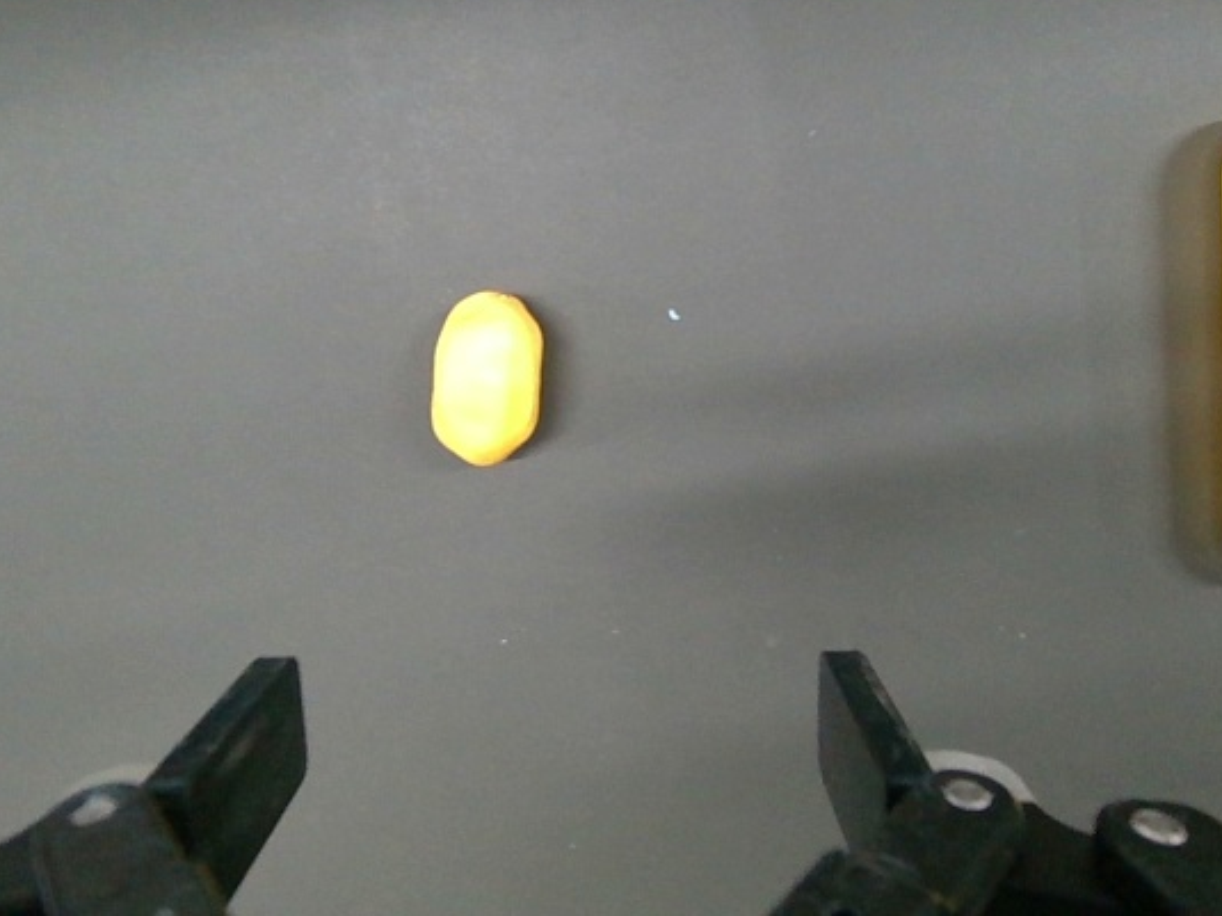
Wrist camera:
What is the longest dimension of the potato?
Answer: The maximum extent of the potato is roughly 9.5 cm.
In this image, is the potato narrower than 12 cm?
Answer: Yes.
how far away is the potato from the camera in this shot
Answer: Looking through the camera, the potato is about 45.9 cm away.
